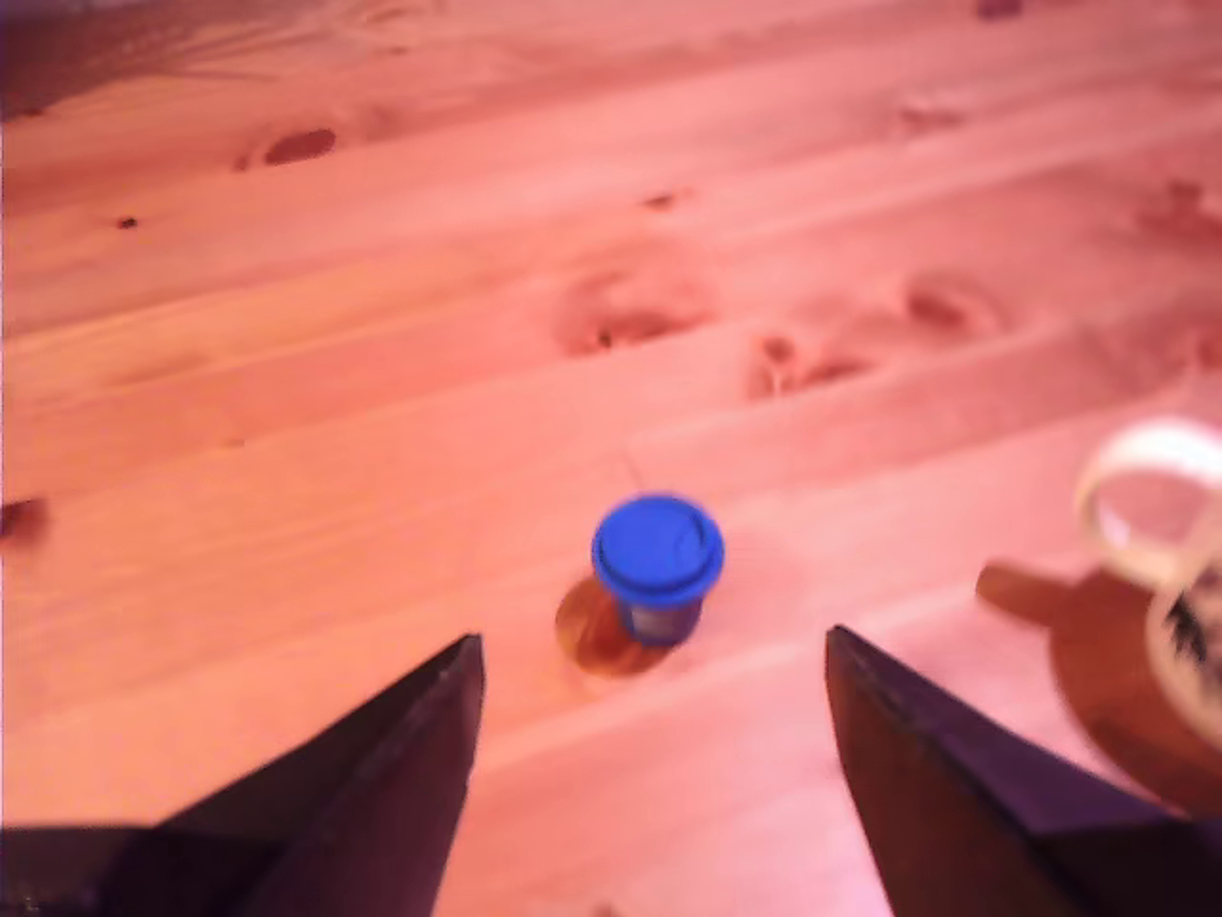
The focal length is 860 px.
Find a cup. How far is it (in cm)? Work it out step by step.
Position in the image: (659, 549)
Edges: (624, 626), (682, 499)
Apparent span = sqrt((682 - 624)^2 + (626 - 499)^2) = 140 px
Actual span ≈ 4.2 cm
Distance from the camera = focal length * actual span / apparent span = 860 * 4.2 / 140 = 25.8 cm
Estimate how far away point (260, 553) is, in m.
0.293
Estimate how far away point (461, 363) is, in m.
0.345
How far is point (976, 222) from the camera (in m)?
0.385
